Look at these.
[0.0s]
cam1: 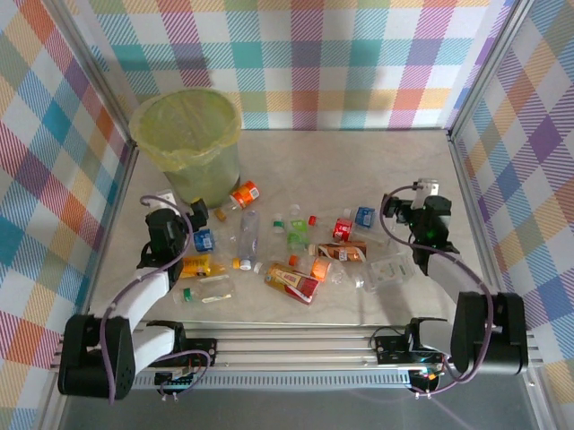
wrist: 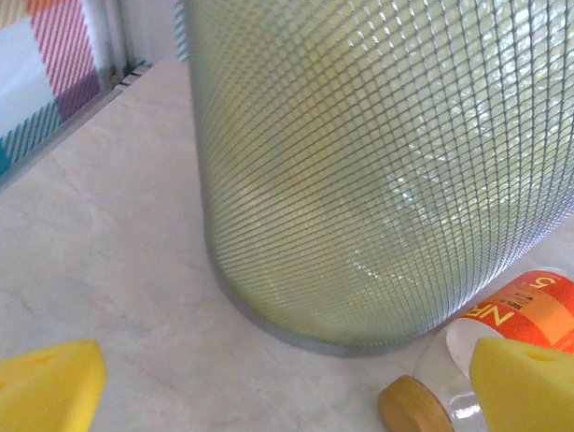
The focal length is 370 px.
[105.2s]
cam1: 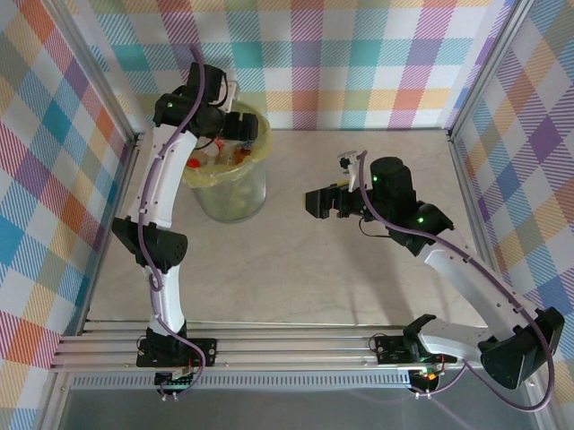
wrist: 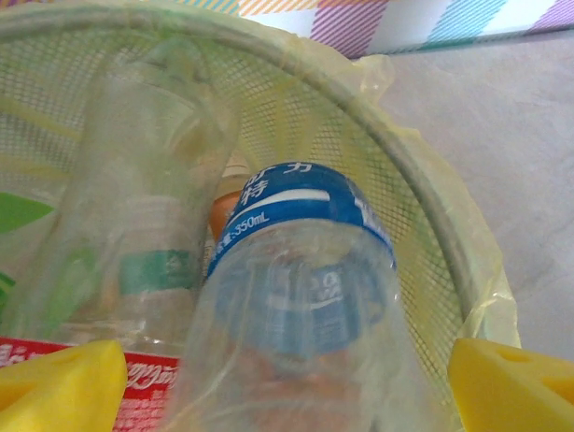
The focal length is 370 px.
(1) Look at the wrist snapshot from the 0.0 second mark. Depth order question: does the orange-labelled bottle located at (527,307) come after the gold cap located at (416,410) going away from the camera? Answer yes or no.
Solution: Yes.
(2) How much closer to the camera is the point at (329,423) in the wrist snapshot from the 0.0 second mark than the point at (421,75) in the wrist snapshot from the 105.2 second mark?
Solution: 11.0 inches.
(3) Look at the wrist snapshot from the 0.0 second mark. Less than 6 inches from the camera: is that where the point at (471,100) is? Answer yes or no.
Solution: Yes.
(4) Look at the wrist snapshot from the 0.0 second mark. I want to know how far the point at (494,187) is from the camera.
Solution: Approx. 5.0 inches.
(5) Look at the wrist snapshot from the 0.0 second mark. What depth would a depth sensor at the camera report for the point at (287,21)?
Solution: Approx. 4.3 inches.
